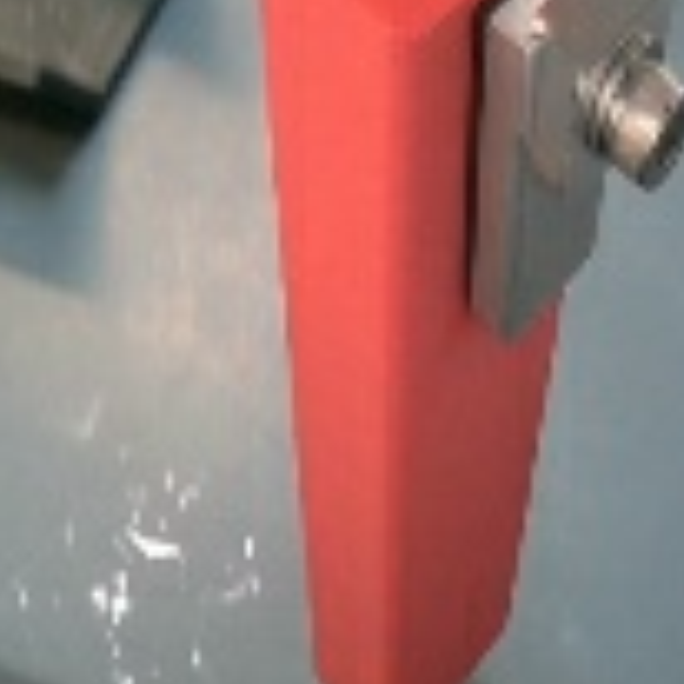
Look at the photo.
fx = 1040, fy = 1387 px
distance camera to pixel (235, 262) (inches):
12.7
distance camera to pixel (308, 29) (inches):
5.0
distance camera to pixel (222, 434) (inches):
11.5
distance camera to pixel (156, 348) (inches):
12.1
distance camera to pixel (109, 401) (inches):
11.8
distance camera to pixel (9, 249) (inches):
12.9
